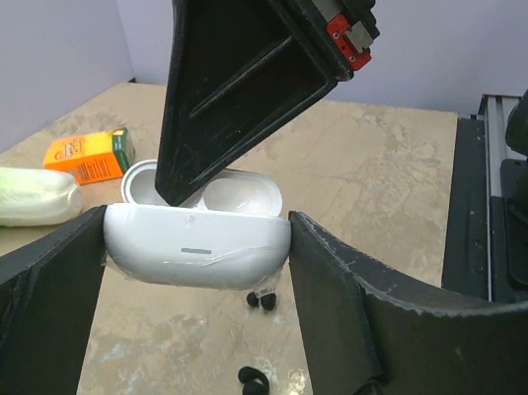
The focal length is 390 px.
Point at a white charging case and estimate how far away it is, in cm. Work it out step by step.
Pixel: (226, 239)
Opposite edges: (104, 216), (290, 237)
Span in the image = √((290 - 104)² + (237 - 216)²) = 187 px
True span ≈ 6.4 cm
Distance from the camera = focal length × true span / span in the image = 390 × 6.4 / 187 = 13.3 cm
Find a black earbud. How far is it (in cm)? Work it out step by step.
Pixel: (255, 380)
Opposite edges: (240, 380), (267, 380)
Span in the image = 267 - 240 = 27 px
True span ≈ 2.1 cm
Distance from the camera = focal length × true span / span in the image = 390 × 2.1 / 27 = 30.3 cm
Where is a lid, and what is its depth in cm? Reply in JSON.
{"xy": [237, 190], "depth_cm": 16.1}
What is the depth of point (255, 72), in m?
0.145
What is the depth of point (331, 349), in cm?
9.7
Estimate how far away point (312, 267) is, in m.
0.116
